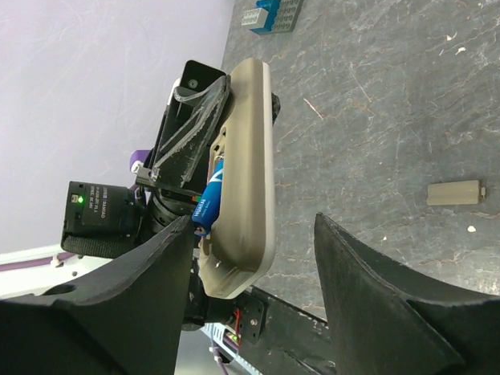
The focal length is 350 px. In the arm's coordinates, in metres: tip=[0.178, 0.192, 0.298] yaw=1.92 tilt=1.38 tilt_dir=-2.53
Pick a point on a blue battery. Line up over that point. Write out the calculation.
Blue battery: pixel (205, 214)
Spot straight below the gripper: (253, 223)
Gap right in the image ≈ -0.018 m
Gap up in the image ≈ 0.006 m
Image right, in the arm's axes = (cos(yaw), sin(yaw)) = (cos(1.92), sin(1.92)) = (-0.342, 0.940)
Image up, in the arm's axes = (-sin(yaw), cos(yaw)) = (-0.940, -0.342)
Move = gap right × image right + gap up × image up = -0.018 × (-0.342, 0.940) + 0.006 × (-0.940, -0.342) = (0.001, -0.019) m
Target = tip + move = (0.178, 0.192) + (0.001, -0.019) = (0.179, 0.173) m
Distance to move = √(0.001² + (-0.019)²) = 0.019 m
Already lined up (within 0.02 m)? 0.019 < 0.02, so yes
